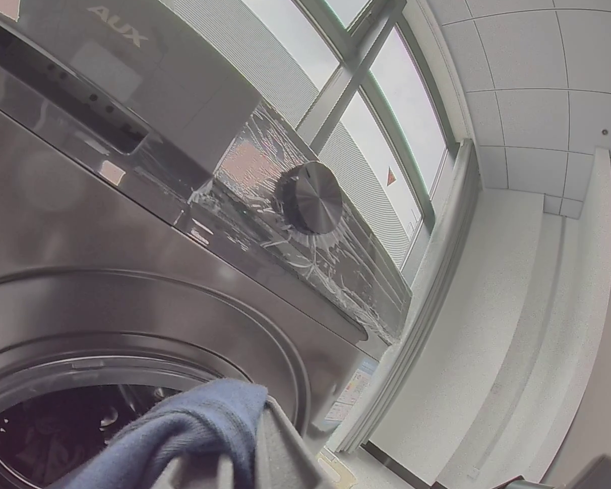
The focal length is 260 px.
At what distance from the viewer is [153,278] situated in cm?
14.9

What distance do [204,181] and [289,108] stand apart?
121.0cm

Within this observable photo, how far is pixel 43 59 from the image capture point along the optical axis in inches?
2.97

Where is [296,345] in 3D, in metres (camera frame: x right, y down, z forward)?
(-0.007, 0.099, 0.249)

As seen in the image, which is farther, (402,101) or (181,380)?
(402,101)

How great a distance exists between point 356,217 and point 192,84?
0.200 m

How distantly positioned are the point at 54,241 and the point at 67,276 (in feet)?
0.077

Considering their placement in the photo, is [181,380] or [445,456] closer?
[181,380]

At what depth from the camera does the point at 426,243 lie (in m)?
2.177

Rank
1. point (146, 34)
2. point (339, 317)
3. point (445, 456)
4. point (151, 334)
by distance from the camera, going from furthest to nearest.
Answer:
point (445, 456) > point (339, 317) > point (151, 334) > point (146, 34)

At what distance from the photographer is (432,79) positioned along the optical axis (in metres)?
2.011

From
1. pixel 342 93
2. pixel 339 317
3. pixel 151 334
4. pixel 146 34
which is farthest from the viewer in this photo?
pixel 342 93

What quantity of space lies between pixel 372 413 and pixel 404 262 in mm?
1229

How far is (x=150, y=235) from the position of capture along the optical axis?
0.141 meters

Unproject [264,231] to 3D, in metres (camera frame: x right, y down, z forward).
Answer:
(-0.030, -0.010, 0.192)

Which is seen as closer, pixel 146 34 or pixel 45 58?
pixel 45 58

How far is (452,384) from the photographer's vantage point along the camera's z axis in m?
1.946

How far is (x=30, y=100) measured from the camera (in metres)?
0.079

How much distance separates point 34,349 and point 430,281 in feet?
7.201

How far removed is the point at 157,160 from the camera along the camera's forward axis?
13.4 centimetres

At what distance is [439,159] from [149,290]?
279.5 cm

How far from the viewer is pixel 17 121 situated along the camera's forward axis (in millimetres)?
77

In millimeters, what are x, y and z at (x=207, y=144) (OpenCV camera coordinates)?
(-59, -63, 150)
